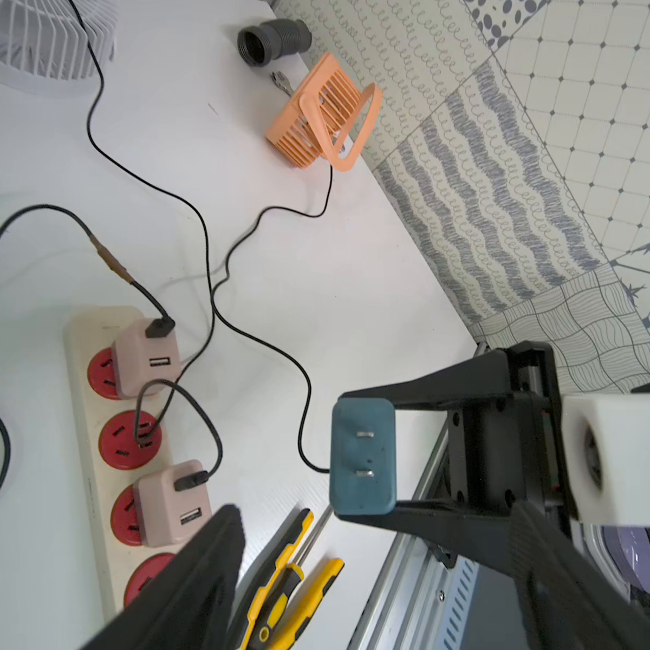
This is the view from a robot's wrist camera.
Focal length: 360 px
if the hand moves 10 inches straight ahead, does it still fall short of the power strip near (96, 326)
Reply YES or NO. NO
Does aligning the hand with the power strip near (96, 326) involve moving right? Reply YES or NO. NO
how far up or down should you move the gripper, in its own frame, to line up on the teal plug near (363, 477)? down by 1.3 inches
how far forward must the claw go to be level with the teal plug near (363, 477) 1.7 inches
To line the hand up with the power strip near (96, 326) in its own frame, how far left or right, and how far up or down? left by 7.7 inches and down by 1.3 inches
